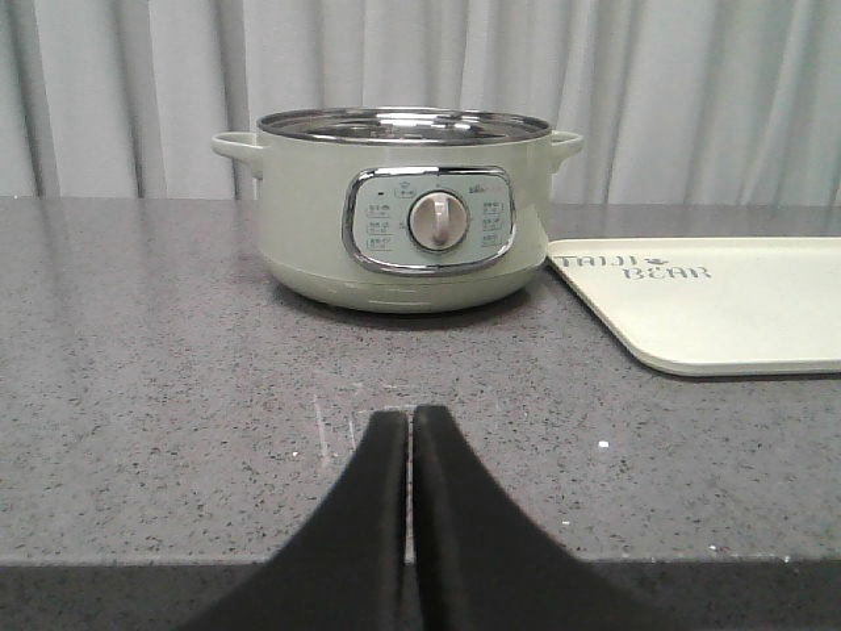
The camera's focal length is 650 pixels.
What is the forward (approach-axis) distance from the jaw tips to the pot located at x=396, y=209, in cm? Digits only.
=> 31.9
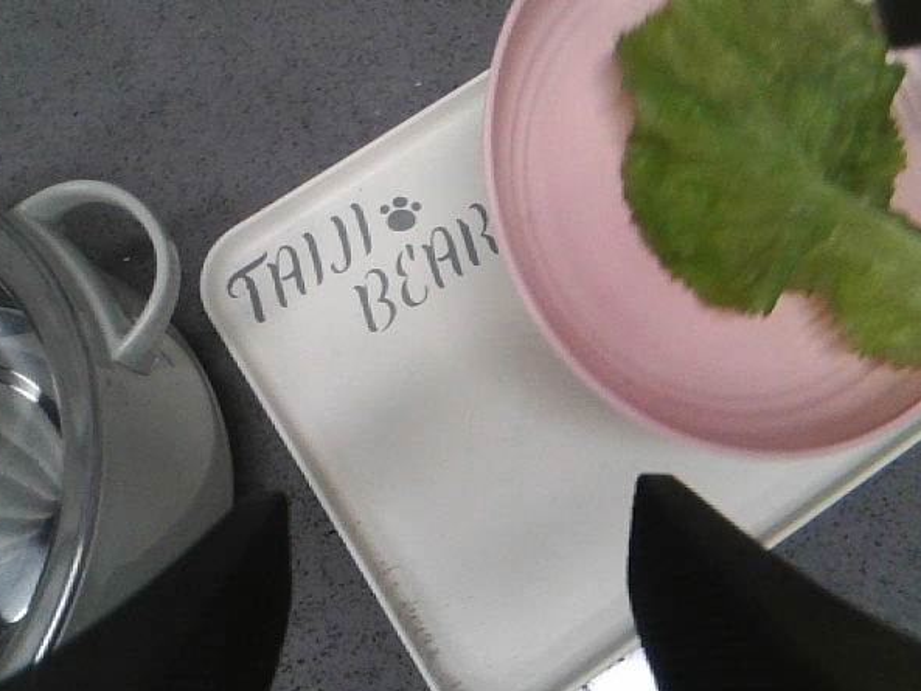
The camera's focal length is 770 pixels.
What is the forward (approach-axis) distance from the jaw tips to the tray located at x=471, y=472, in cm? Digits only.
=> 20.6
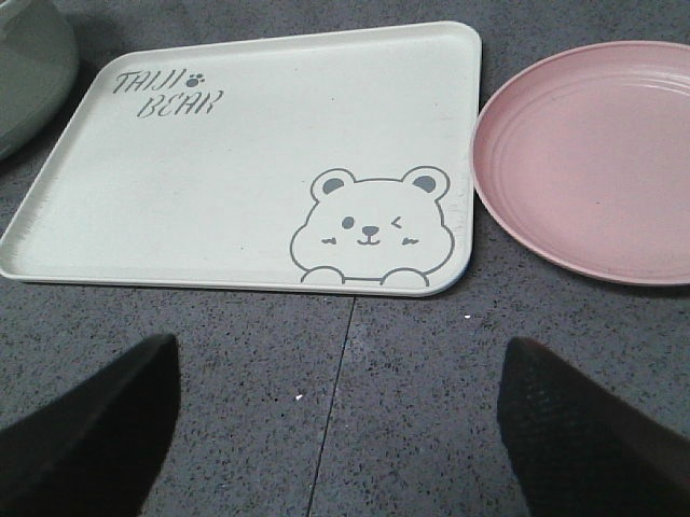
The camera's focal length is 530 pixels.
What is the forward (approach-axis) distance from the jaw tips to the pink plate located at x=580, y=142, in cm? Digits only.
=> 27.3
